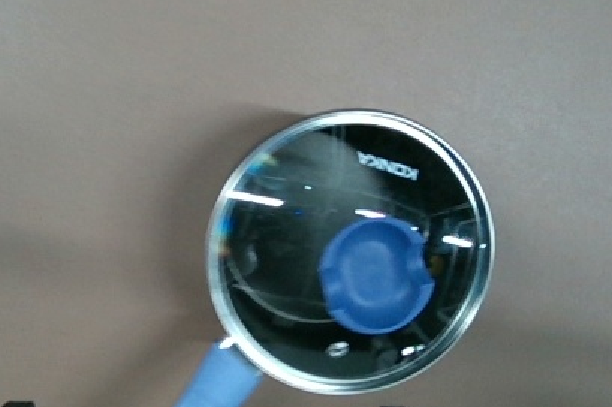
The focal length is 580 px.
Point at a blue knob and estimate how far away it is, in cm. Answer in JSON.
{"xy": [374, 277], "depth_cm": 29.9}
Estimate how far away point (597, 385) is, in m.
0.463
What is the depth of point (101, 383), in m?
0.433
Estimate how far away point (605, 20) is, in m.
0.412
